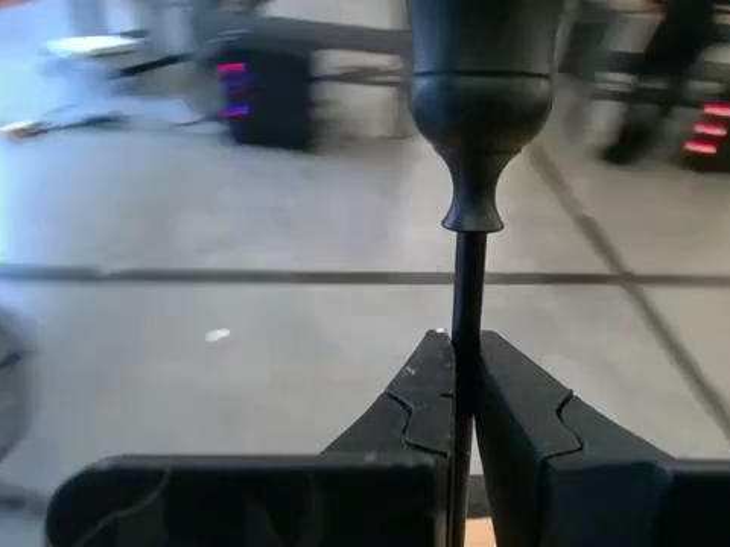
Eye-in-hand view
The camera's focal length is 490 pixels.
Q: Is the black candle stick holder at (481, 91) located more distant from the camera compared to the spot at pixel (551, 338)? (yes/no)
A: No.
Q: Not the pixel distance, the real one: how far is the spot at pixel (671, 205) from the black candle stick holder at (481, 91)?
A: Approximately 3.01 meters.
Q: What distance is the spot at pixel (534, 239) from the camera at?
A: Approximately 2.21 meters.
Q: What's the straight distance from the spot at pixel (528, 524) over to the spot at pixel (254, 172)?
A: Approximately 2.51 meters.
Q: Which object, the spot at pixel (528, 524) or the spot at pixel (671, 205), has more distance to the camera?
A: The spot at pixel (671, 205).
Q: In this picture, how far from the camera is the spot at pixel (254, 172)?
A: Approximately 2.46 meters.
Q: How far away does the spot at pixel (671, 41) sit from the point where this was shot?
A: Approximately 2.48 meters.
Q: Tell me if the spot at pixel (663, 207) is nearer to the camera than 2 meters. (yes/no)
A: No.
